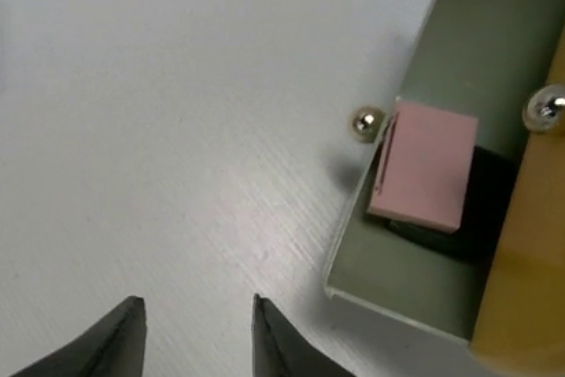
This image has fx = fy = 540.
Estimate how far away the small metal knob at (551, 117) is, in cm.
22.7
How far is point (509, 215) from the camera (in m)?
0.259
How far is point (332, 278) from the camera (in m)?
0.272
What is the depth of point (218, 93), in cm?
39.0
